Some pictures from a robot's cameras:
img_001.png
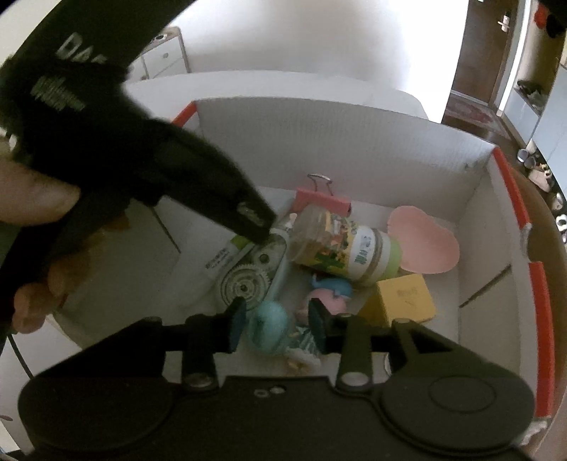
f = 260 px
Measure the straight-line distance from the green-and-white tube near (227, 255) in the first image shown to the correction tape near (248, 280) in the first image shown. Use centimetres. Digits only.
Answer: 3.1
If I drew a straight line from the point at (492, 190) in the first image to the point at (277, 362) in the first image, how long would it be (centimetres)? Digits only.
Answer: 21.6
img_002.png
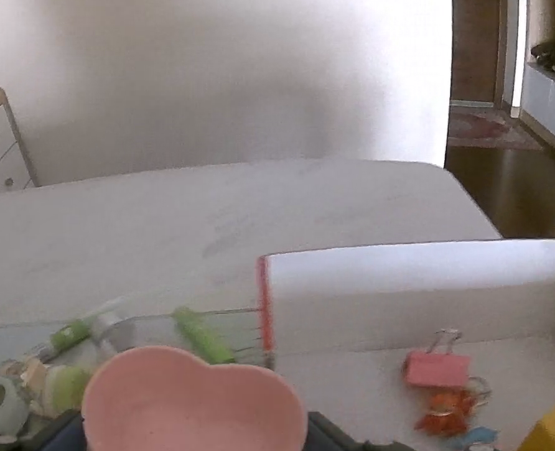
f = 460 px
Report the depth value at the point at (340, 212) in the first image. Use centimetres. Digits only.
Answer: 22.2
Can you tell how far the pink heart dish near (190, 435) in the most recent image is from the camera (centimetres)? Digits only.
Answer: 12.9
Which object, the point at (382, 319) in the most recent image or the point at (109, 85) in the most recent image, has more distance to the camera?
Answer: point at (109, 85) in the most recent image
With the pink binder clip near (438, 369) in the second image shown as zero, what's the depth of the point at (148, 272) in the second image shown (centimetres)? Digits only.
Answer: 15.1
